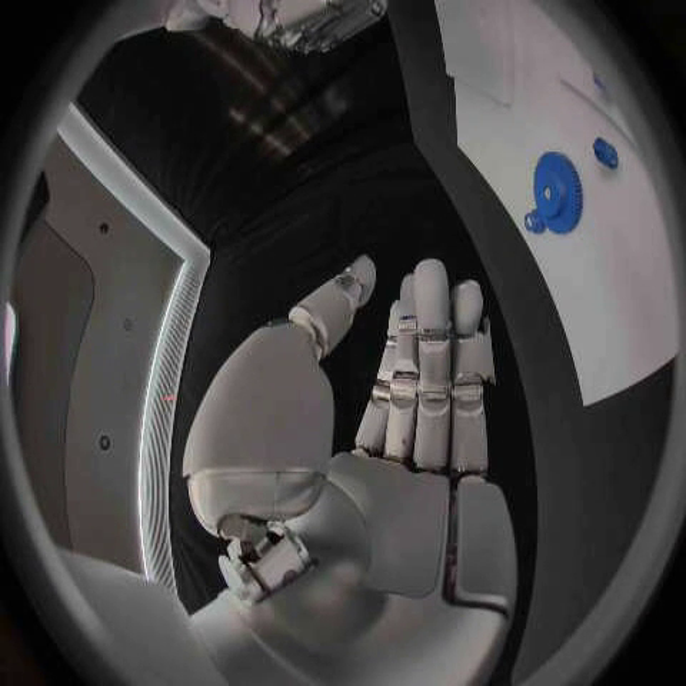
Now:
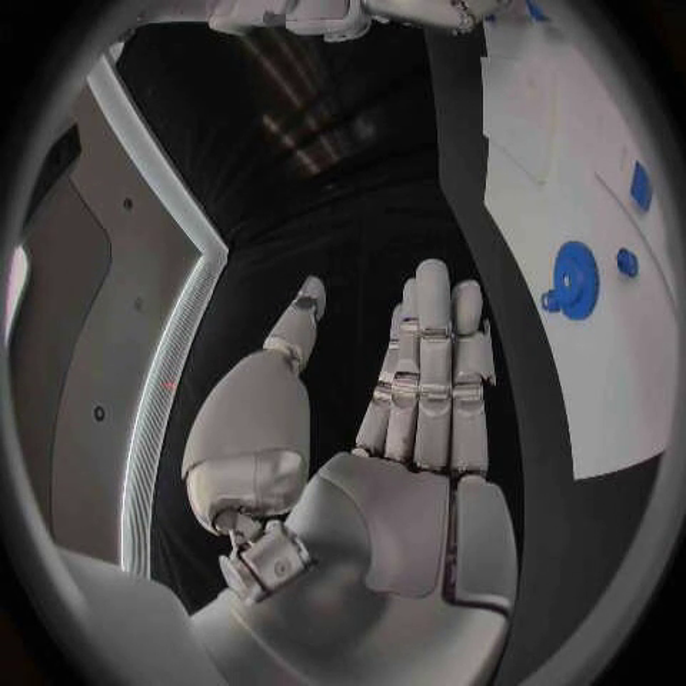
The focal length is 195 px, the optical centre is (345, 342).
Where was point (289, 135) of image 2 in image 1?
[256, 122]
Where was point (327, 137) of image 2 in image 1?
[296, 117]
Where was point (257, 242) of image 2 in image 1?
[238, 236]
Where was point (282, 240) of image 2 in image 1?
[262, 229]
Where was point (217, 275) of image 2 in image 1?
[202, 278]
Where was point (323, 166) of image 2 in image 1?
[295, 146]
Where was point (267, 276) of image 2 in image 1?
[252, 268]
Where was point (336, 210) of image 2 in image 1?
[313, 188]
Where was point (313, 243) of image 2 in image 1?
[293, 225]
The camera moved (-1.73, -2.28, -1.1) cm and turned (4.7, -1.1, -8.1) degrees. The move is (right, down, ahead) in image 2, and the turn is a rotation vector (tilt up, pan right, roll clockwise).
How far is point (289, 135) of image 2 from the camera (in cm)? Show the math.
In image 1: (256, 122)
Lens distortion: too large to triangulate
Estimated depth ≈ 86.8 cm
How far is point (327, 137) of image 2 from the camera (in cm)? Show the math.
In image 1: (296, 117)
Lens distortion: too large to triangulate
Estimated depth ≈ 89.8 cm
